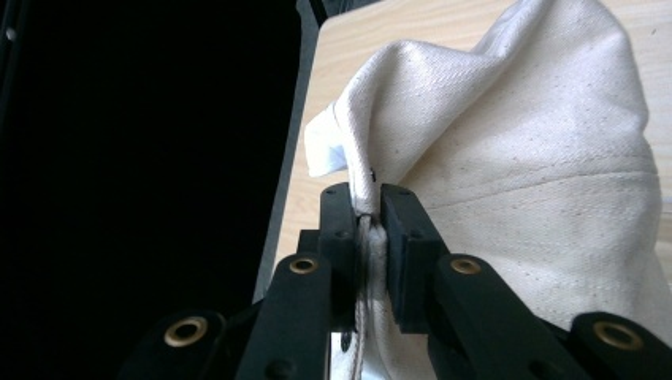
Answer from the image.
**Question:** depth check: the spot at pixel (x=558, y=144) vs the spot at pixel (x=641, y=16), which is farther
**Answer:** the spot at pixel (x=641, y=16)

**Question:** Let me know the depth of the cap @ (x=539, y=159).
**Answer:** 15.1 cm

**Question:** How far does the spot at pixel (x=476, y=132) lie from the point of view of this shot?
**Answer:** 16.2 cm

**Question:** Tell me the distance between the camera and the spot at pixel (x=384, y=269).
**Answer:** 9.0 cm

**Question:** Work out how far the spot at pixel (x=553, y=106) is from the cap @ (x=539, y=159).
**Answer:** 2.6 cm

